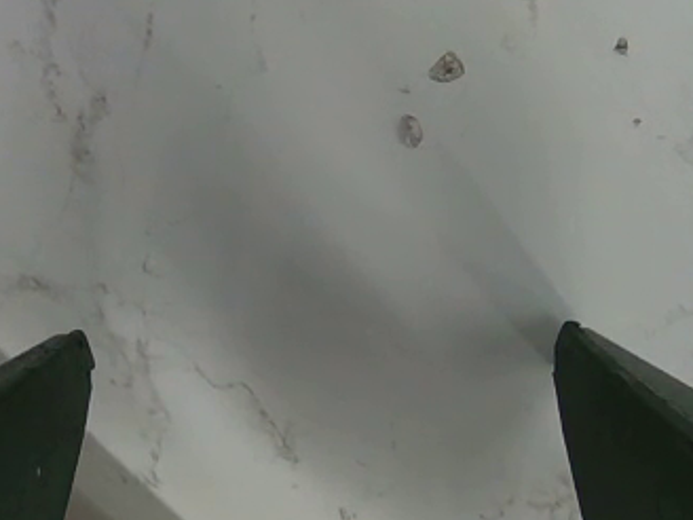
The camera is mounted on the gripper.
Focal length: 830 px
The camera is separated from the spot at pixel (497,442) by 6.4 inches.
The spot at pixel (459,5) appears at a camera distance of 5.1 inches.
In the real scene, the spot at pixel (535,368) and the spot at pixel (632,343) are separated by 0.7 inches, point to point.
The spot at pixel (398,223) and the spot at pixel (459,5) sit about 1.5 inches from each other.
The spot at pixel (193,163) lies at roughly 5.8 inches from the camera.
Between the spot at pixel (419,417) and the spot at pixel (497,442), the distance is 0.6 inches.
